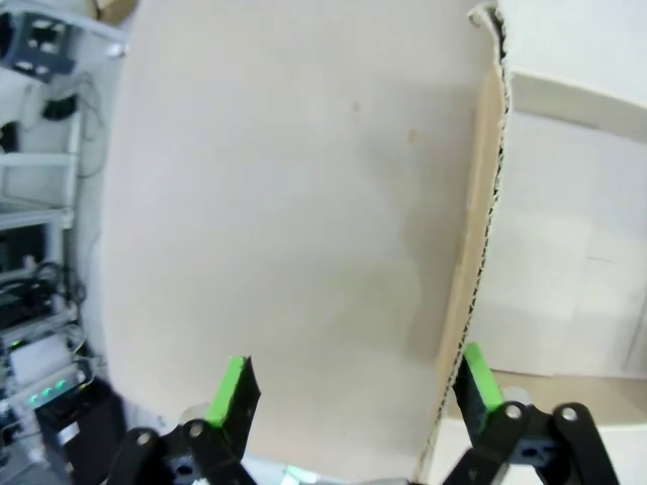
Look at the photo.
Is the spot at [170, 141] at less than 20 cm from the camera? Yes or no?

no

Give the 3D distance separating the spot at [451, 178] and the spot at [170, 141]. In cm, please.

30.4 cm

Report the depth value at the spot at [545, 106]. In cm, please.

25.2 cm

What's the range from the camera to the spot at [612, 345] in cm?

28.8 cm

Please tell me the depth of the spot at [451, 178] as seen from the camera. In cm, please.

31.3 cm

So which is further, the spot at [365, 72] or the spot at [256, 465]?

the spot at [256, 465]

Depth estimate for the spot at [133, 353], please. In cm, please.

45.2 cm

